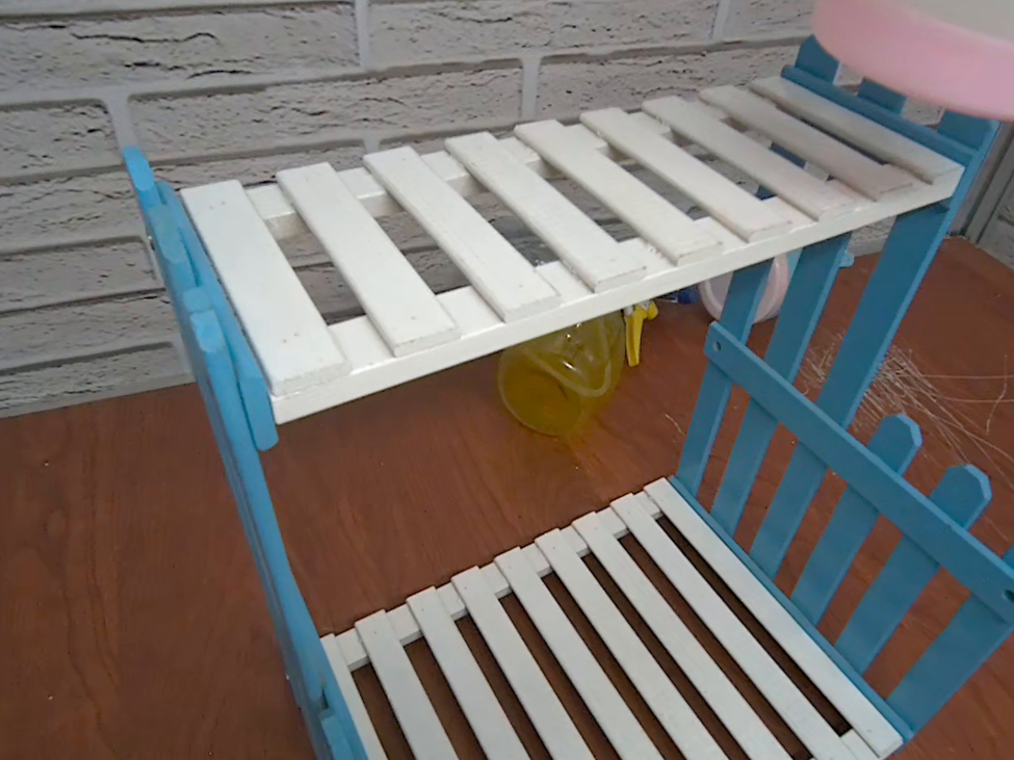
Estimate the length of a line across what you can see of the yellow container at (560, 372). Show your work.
True size ~ 10.1 cm
Edges: (503, 403), (624, 362)
Size in the image = sqrt((624 - 503)**2 + (403 - 362)**2) = 128 px
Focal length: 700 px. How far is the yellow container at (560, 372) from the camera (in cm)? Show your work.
Distance = focal length * true size / size in the image = 700 * 10.1 / 128 = 55.2 cm
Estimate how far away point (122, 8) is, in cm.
44.2
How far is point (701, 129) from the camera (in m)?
0.28
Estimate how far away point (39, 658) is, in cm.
41.3
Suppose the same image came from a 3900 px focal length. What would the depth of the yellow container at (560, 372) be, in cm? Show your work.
Distance = focal length * true size / size in the image = 3900 * 10.1 / 128 = 307.7 cm
